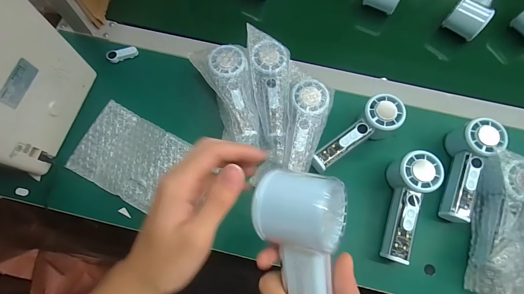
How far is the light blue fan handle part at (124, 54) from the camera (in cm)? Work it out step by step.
Endpoints: (106, 58), (137, 49)
True size ≈ 5.7 cm
Size in pixels = √((137 - 106)² + (58 - 49)²) = 32 px
Focal length ≈ 290 px
Depth = focal length · true size / size in pixels = 290 · 5.7 / 32 = 51.7 cm
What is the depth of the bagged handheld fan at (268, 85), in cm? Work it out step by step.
Endpoints: (262, 31), (281, 163)
True size ≈ 20.2 cm
Size in pixels = √((281 - 262)² + (163 - 31)²) = 133 px
Depth = focal length · true size / size in pixels = 290 · 20.2 / 133 = 44.0 cm
